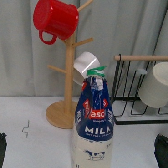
**Approach-axis distance from fingertips to the carton seen at column 93, row 130, please. No need to be exact.**
about 146 mm

**Does the carton seen at column 93, row 130 appear on the left or right relative to the tool tip?**
right

